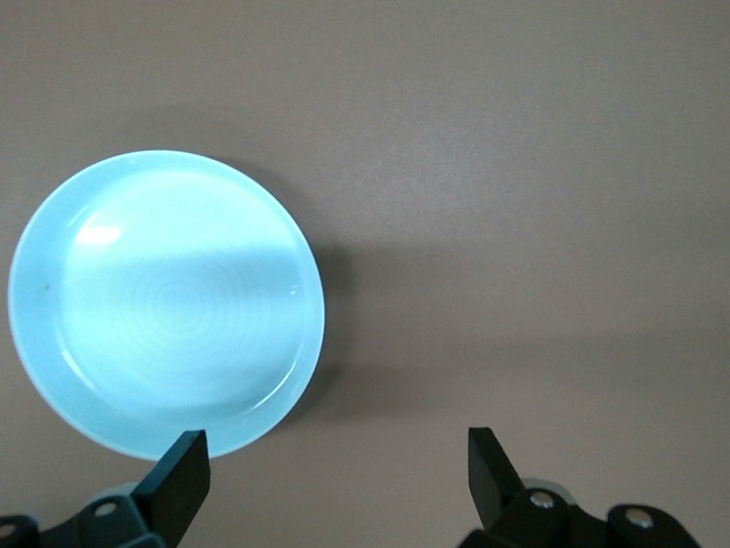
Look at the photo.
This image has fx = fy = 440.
Given 57 cm, is the pale blue plate at <165, 303> nearer the camera than that?
yep
How far is the point at <357, 388> from where the picture was taken? Use a full sentence.
Along the camera's viewing axis, the point at <357, 388> is 28.2 cm out.
Please tell me the depth of the point at <7, 375> as seen from the camera. Tell me briefly.
The point at <7, 375> sits 28.4 cm from the camera.
What depth would a depth sensor at the camera report for the point at <314, 293>? Use a full sentence.
The camera is separated from the point at <314, 293> by 26.8 cm.
Find the real distance, not the image one, between the pale blue plate at <165, 303> and the point at <432, 393>. Use a full sentence.
The actual distance between the pale blue plate at <165, 303> and the point at <432, 393> is close to 17.8 cm.
For this image, determine the depth of the point at <161, 224>. Use a full sentence.
The point at <161, 224> appears at a camera distance of 26.9 cm.
